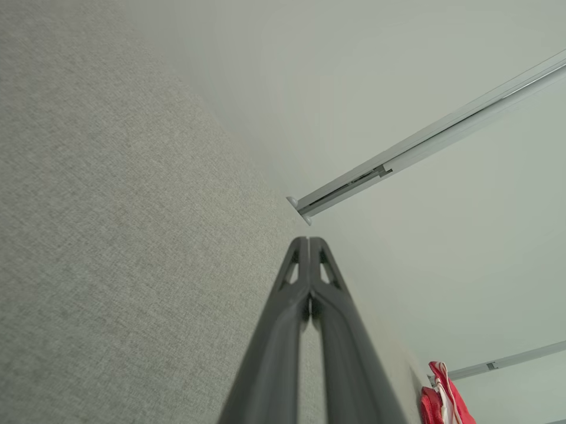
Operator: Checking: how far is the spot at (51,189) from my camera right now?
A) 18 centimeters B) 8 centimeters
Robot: A)
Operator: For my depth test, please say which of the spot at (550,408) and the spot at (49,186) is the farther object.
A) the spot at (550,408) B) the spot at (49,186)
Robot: A)
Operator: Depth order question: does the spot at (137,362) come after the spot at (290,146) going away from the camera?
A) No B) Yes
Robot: A)
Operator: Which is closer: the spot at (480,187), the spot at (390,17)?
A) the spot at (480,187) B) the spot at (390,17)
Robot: B)
